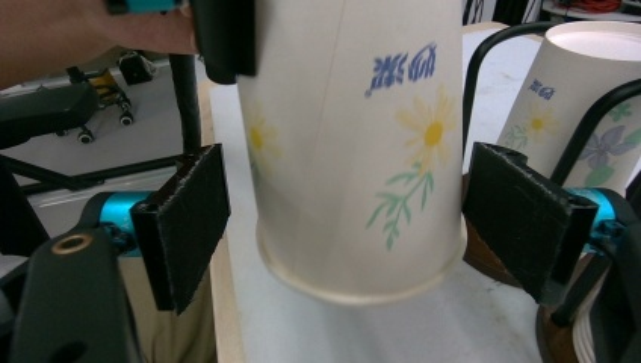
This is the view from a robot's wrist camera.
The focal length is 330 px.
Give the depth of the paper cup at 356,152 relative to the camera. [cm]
7.1
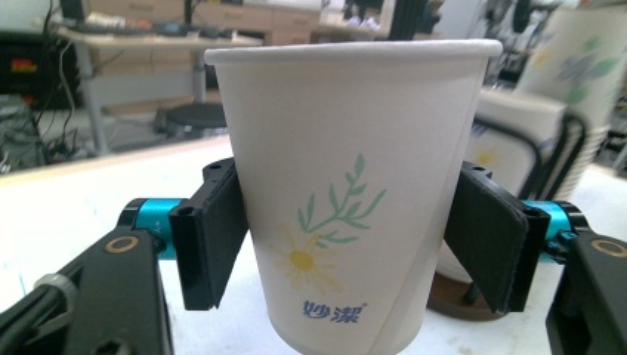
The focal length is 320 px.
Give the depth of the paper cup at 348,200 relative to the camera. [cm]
6.2
